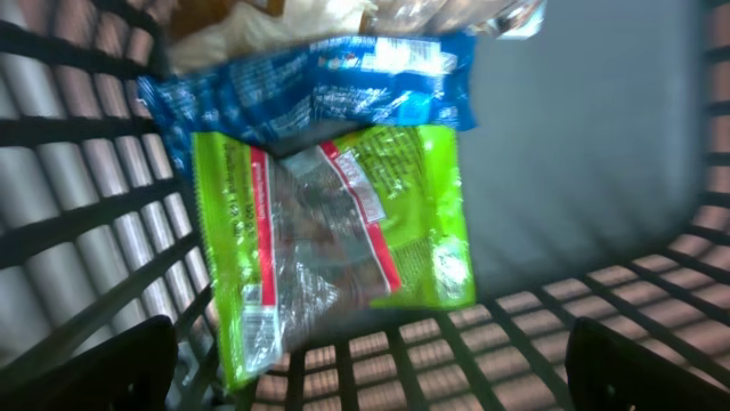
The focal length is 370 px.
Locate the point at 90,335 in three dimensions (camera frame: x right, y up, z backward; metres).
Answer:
(-0.102, -0.048, -0.136)

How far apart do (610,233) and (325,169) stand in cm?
22.5

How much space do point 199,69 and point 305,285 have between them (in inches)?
4.98

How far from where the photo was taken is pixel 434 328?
247 millimetres

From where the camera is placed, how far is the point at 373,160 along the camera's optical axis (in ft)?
0.740

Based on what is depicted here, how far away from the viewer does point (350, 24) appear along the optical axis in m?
0.193

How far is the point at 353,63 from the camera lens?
0.203 m

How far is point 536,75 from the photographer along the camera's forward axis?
0.252 metres

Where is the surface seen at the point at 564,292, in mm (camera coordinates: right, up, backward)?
(137, -59, -254)

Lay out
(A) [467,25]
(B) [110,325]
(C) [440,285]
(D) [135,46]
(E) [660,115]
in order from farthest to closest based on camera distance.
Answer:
(E) [660,115] → (C) [440,285] → (A) [467,25] → (D) [135,46] → (B) [110,325]

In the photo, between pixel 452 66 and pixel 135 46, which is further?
pixel 452 66

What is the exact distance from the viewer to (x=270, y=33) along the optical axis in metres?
0.188

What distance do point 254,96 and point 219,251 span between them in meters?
0.085

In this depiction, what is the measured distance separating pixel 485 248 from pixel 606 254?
0.309ft

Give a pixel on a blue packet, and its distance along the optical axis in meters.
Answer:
[331,97], 0.215 meters

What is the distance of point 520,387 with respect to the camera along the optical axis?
19.4 cm

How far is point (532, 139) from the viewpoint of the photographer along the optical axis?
26.2 centimetres

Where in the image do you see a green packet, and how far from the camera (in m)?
[341,247], 0.219 m

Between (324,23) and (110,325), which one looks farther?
(324,23)
